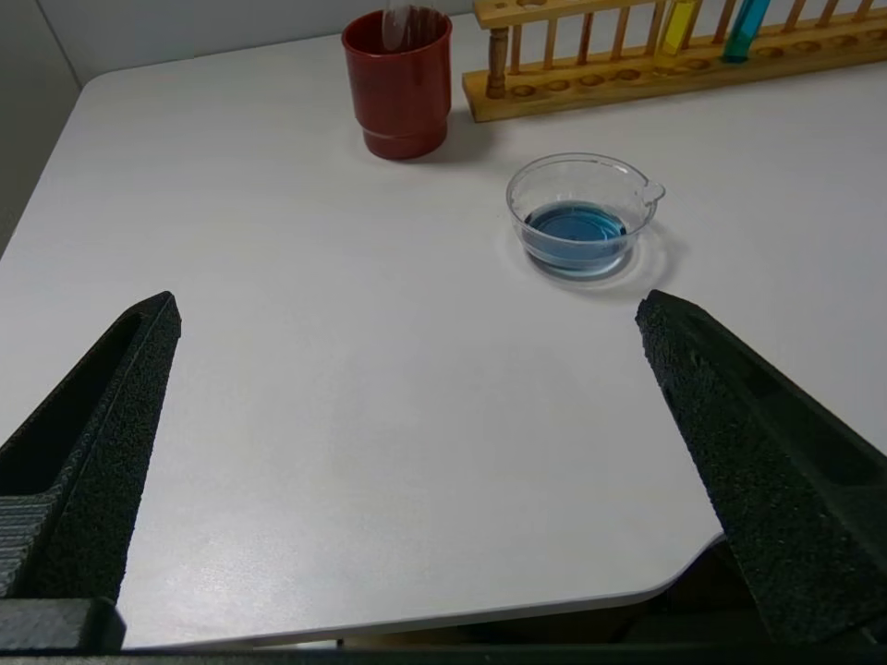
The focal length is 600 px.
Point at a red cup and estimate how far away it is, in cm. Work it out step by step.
Location: (397, 79)
Opposite edges: (350, 85), (450, 86)
Apparent size = √((450 − 350)² + (86 − 85)²) = 100 px
Real size ≈ 7.5 cm
Depth = focal length × real size ÷ apparent size = 600 × 7.5 ÷ 100 = 45.0 cm
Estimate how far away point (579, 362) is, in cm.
33.2
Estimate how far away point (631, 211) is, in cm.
39.5
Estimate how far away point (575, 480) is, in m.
0.289
